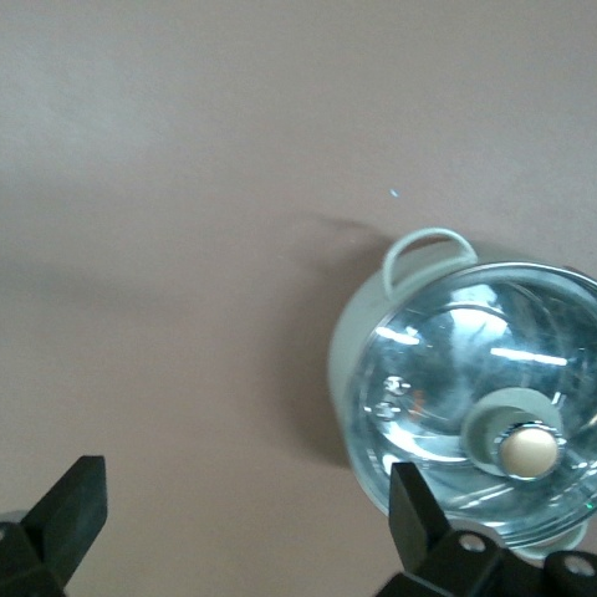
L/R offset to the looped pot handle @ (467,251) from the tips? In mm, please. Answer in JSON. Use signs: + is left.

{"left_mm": -150}

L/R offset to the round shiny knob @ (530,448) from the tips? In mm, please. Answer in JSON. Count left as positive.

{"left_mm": -174}

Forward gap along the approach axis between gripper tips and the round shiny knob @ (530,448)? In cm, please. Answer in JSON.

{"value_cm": 14.5}

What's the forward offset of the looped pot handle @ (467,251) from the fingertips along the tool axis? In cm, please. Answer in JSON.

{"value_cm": 20.2}

